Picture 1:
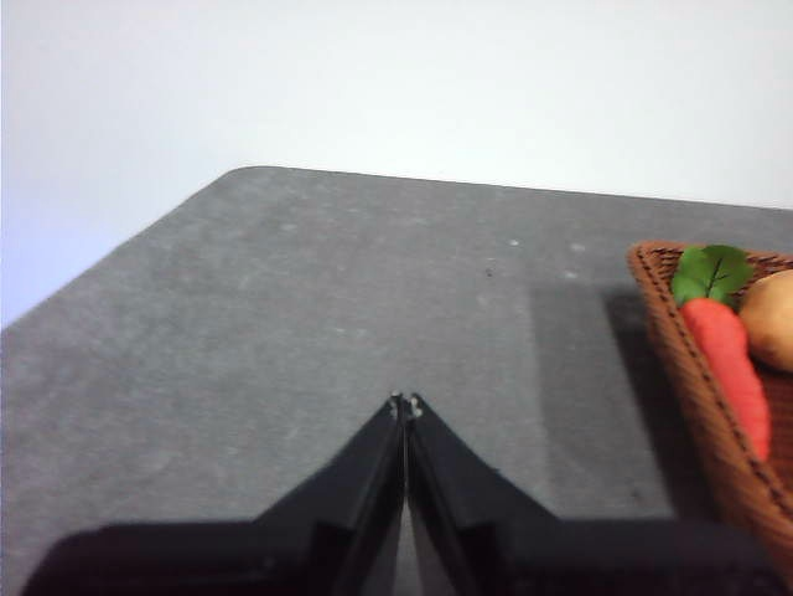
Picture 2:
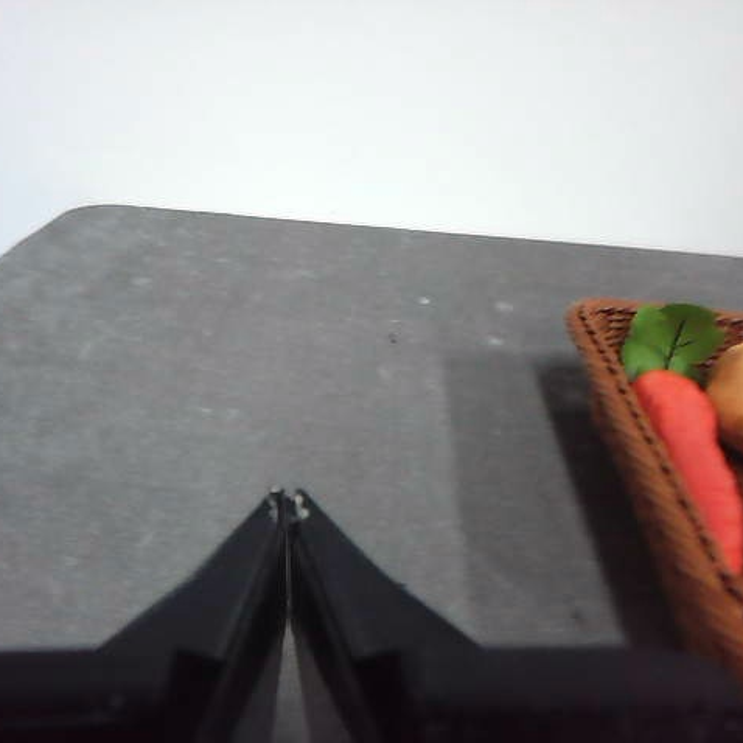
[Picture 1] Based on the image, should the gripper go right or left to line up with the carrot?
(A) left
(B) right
(B) right
